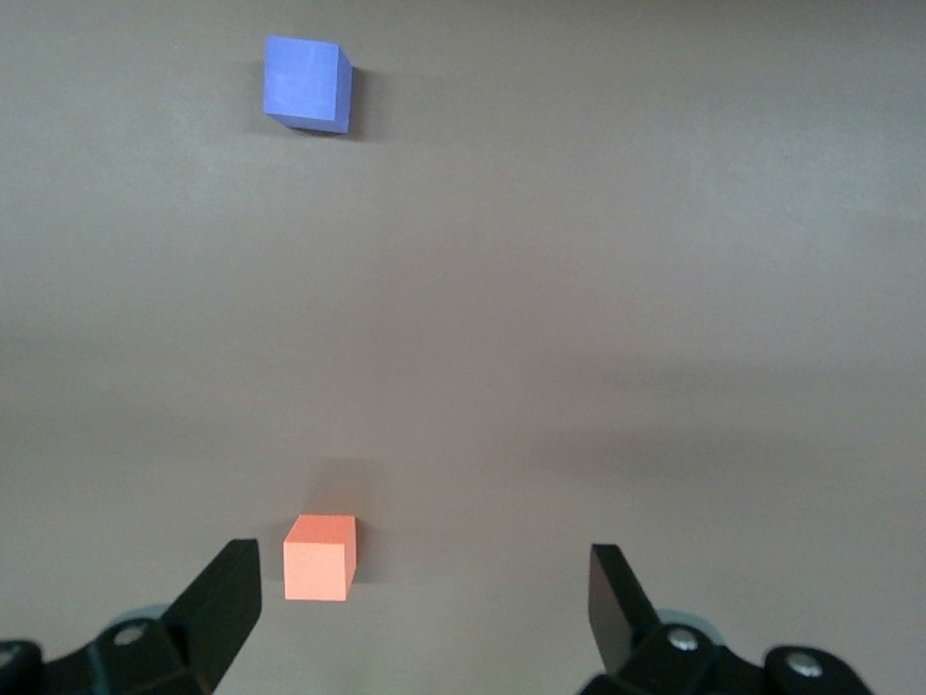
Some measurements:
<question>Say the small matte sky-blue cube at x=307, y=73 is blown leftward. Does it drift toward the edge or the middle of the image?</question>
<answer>The edge.</answer>
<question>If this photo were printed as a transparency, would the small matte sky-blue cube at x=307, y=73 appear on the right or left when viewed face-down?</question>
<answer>Right.</answer>
